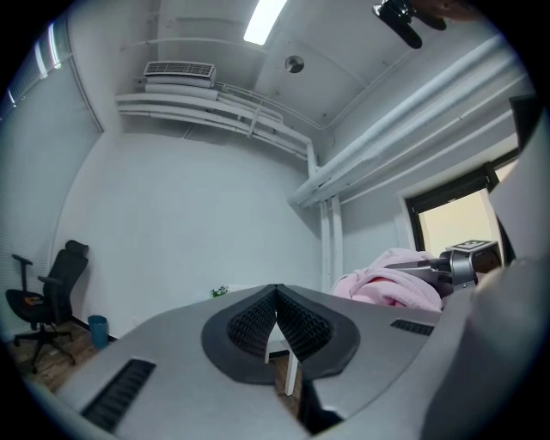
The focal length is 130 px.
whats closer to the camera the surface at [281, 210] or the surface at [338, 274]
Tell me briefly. Looks like the surface at [338, 274].
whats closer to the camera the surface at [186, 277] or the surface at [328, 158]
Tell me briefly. Looks like the surface at [186, 277].
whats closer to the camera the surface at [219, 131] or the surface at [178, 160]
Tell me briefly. Looks like the surface at [178, 160].
